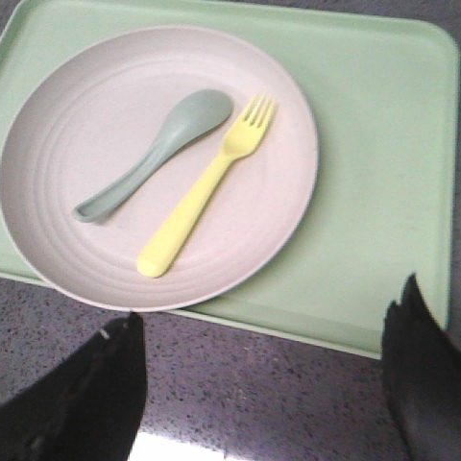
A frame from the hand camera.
fingertip offset to the yellow fork at 243,138 - 10 mm left, 3 mm up and 257 mm forward
